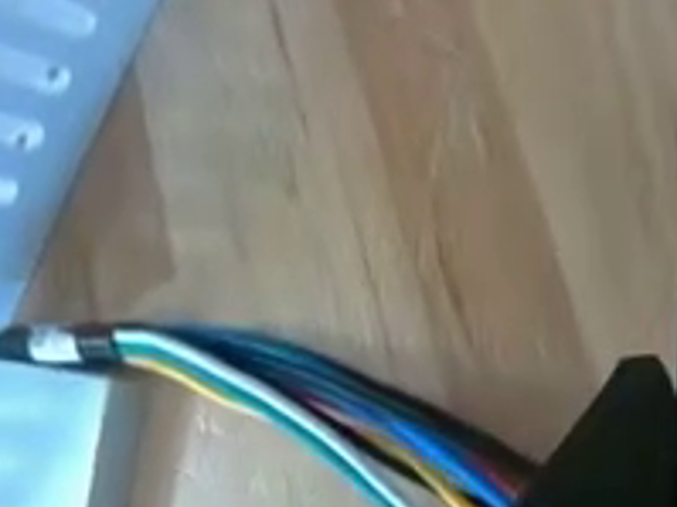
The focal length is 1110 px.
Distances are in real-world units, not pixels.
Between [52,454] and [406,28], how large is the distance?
117 mm

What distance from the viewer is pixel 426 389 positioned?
197 millimetres

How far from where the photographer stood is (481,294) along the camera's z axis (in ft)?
0.633

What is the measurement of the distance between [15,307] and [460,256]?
130mm

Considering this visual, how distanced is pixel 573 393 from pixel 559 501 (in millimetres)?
107

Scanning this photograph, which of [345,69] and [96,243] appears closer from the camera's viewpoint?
[345,69]

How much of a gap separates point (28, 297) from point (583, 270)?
15.2 centimetres

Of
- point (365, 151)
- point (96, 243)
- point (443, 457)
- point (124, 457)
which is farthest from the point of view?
point (96, 243)

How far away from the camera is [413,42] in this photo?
0.215 metres

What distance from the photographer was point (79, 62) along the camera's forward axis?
0.265m

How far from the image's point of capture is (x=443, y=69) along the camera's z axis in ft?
0.684

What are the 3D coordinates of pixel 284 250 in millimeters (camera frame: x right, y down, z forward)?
(-10, -1, 228)

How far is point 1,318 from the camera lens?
0.933ft

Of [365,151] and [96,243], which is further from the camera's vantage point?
[96,243]

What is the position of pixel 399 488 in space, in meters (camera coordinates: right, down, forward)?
(0.011, 0.040, 0.191)

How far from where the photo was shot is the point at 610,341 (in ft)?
0.571

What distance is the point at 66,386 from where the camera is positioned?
254 millimetres

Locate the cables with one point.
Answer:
[290,399]
